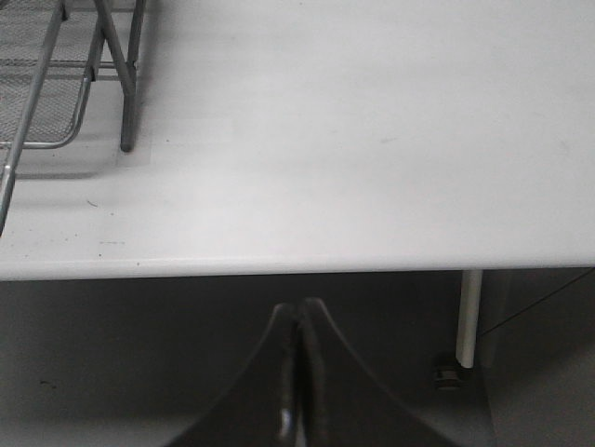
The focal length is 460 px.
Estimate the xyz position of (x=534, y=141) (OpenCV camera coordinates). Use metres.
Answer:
(0.232, -0.069, 0.446)

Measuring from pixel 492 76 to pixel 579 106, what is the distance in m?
0.091

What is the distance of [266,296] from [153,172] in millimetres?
631

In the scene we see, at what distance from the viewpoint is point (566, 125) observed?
458 mm

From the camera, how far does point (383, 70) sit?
48.2 centimetres

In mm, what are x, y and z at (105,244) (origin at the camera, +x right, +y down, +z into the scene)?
(-156, 26, 380)

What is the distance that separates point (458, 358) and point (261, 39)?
33.86 inches

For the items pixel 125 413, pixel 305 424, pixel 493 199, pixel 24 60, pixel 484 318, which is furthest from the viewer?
pixel 125 413

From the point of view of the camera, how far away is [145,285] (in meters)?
0.976

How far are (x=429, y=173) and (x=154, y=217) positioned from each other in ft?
0.818

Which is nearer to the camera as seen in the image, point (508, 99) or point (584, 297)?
point (508, 99)

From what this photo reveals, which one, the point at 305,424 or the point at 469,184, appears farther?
the point at 469,184

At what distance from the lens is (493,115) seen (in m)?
0.460

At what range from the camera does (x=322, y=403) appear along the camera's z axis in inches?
2.76

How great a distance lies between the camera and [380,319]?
1.113 m

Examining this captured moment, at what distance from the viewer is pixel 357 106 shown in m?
0.458

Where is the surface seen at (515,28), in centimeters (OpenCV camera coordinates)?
(24.8, -20.7, 51.9)

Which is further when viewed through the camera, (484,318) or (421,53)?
(484,318)

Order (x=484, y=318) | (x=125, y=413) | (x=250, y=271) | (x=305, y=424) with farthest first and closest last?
(x=125, y=413) → (x=484, y=318) → (x=250, y=271) → (x=305, y=424)

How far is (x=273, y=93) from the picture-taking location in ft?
1.515

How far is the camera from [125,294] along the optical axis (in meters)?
0.995

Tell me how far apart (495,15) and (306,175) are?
309 millimetres

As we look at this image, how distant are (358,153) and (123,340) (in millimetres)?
873
